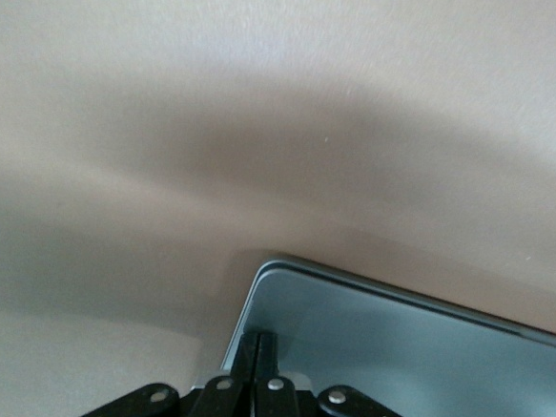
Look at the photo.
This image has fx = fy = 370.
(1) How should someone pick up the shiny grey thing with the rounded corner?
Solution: Grip it gently by its edge
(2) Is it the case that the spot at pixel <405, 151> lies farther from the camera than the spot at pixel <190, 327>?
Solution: No
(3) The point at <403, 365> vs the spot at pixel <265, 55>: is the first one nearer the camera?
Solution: No
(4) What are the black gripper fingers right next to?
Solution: The rounded corner of a grey object
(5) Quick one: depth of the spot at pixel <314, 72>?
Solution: About 131 mm
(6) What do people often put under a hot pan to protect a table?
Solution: A trivet
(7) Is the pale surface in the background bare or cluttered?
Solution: The part of it in view is mostly bare.
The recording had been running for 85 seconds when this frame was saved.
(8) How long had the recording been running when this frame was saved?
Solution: It had been running for 85 seconds.
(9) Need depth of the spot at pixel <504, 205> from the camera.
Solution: About 152 mm
